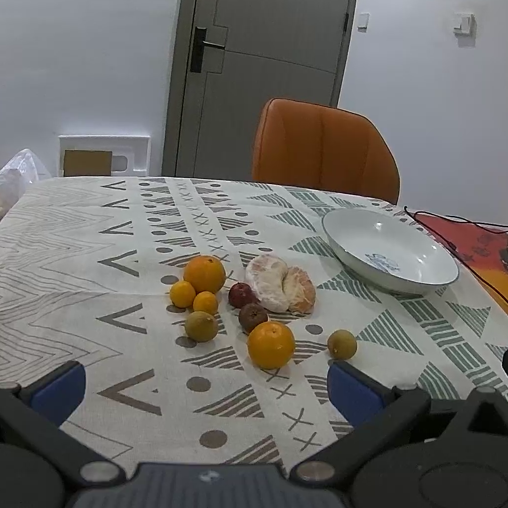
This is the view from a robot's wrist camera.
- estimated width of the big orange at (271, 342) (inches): 1.5
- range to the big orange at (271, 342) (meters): 0.276
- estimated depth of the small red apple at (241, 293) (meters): 0.347
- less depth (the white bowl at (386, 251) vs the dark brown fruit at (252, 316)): dark brown fruit
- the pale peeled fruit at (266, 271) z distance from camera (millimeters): 383
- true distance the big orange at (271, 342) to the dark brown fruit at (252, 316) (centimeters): 4.6
